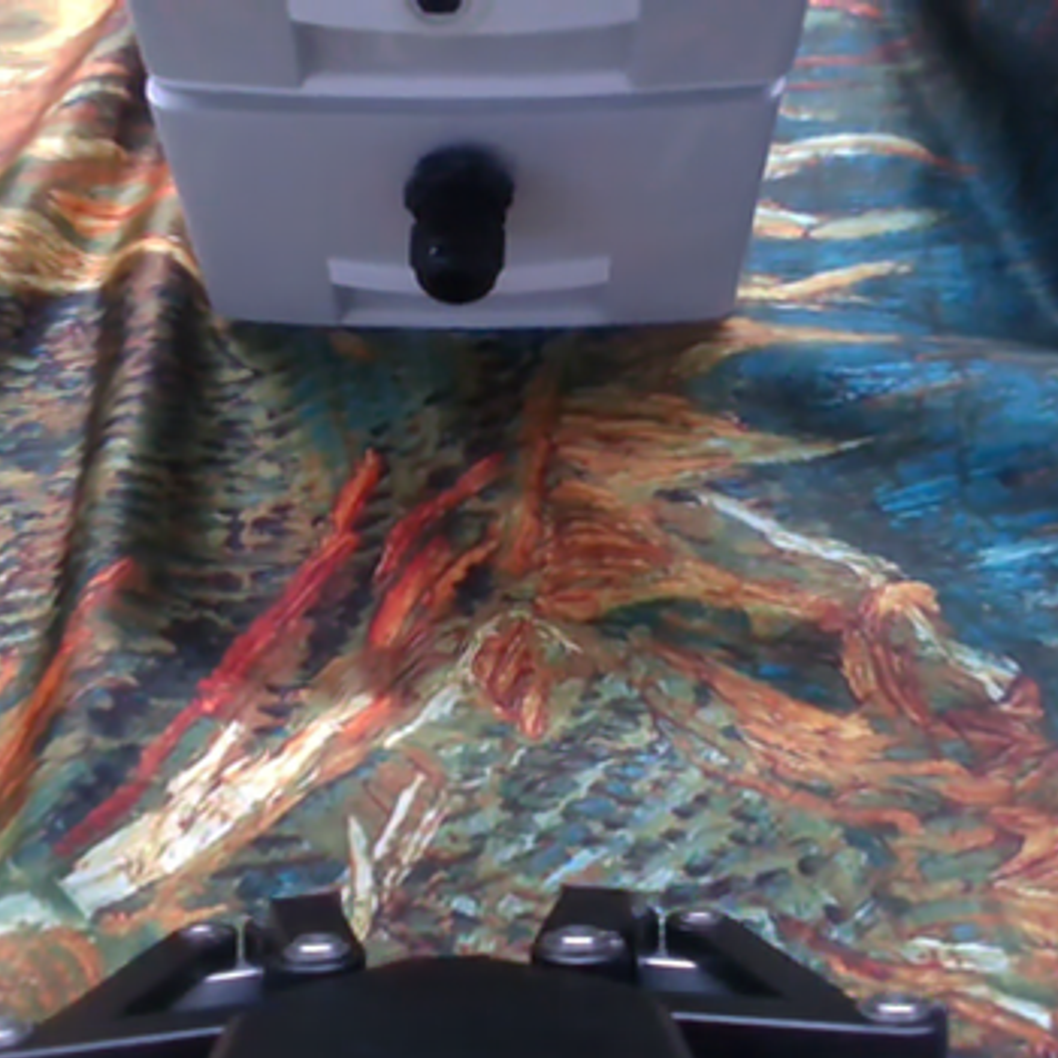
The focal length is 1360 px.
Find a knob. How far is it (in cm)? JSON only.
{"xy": [457, 191], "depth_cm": 35.3}
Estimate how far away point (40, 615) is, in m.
0.38
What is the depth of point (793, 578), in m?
0.38
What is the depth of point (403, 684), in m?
0.36
